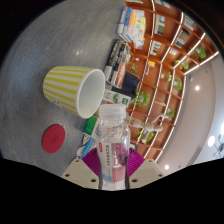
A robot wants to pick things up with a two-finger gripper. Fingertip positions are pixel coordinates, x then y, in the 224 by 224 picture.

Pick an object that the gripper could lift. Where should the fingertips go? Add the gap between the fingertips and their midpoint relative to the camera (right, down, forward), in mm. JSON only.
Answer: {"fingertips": [[72, 116], [87, 65]], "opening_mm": 90, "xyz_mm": [-55, -35, 132]}

